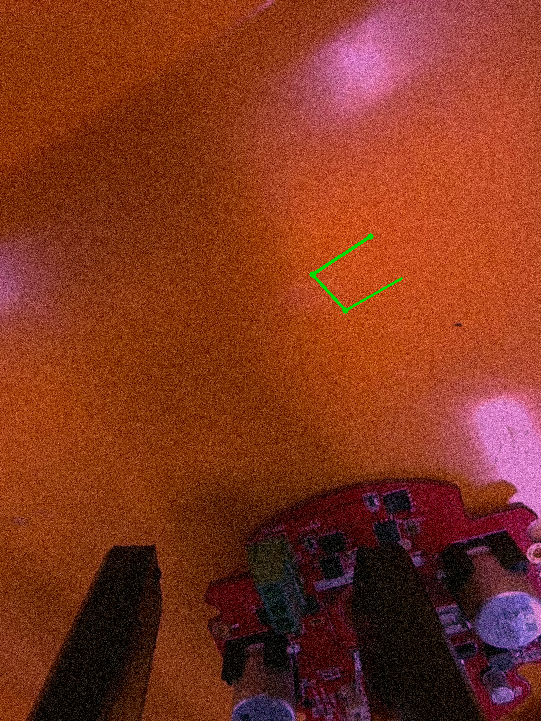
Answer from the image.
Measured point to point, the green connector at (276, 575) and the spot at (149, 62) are 104 mm apart.
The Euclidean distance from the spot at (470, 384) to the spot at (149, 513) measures 82 mm.
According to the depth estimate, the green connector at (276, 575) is 100 mm from the camera.
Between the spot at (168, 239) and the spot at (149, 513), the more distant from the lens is the spot at (149, 513).
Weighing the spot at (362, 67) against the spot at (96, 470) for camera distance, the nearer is the spot at (362, 67).
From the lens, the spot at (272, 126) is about 75 mm away.
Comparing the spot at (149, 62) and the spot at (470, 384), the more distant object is the spot at (470, 384).
